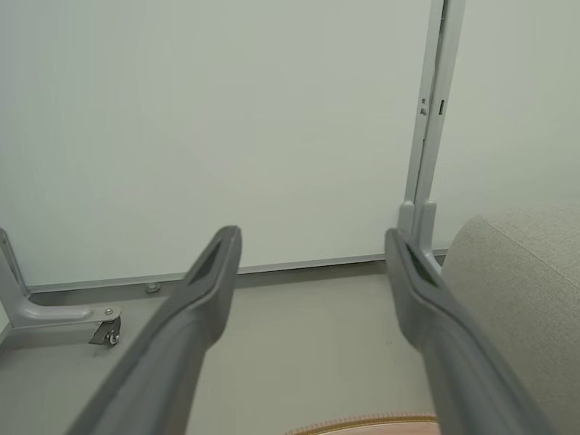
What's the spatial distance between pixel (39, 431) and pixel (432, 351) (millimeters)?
796 mm
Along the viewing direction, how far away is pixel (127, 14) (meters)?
0.668 m
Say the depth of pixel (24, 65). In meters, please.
0.670 m
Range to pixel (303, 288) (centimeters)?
98.6 cm
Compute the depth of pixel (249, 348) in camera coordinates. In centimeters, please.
79.0 cm
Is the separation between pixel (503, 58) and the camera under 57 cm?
no
